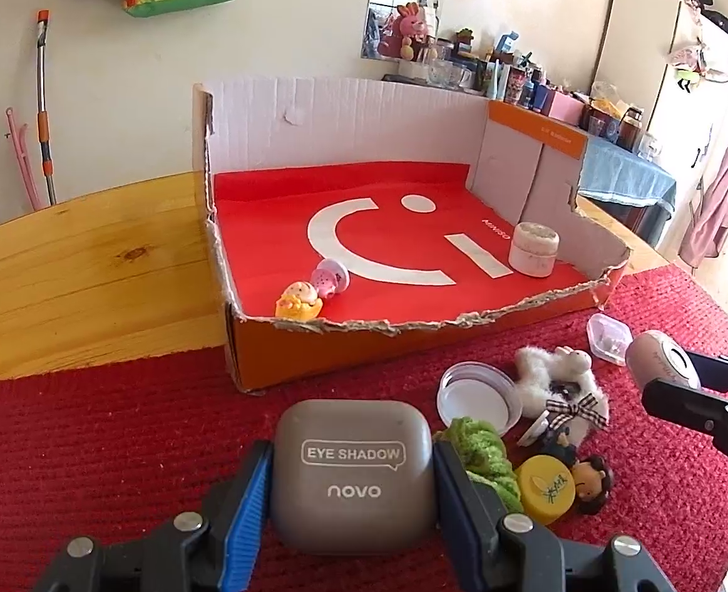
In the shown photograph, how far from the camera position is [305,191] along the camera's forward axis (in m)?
0.33

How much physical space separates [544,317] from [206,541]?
0.22 metres

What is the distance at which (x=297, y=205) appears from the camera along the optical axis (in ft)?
1.02

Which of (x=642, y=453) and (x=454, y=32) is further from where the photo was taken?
(x=454, y=32)

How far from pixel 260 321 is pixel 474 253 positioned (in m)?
0.20

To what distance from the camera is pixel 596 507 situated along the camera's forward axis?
12.3cm

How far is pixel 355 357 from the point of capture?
16.7 cm

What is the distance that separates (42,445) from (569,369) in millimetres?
266

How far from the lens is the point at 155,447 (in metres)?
0.13

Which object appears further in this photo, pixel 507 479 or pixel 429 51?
pixel 429 51

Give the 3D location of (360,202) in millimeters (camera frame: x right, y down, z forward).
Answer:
(-3, -84, 334)

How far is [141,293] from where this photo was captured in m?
0.21

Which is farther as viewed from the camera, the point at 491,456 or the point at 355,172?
the point at 355,172

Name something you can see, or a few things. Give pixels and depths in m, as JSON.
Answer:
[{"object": "red cloth", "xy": [39, 481], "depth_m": 0.104}, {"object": "grey eye shadow case", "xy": [352, 472], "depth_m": 0.097}]

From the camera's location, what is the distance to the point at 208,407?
152mm

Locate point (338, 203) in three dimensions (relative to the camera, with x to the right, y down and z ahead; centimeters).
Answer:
(-2.2, -8.1, 32.6)

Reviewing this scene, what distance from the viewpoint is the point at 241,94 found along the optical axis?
0.26 meters

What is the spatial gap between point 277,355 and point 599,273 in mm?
252
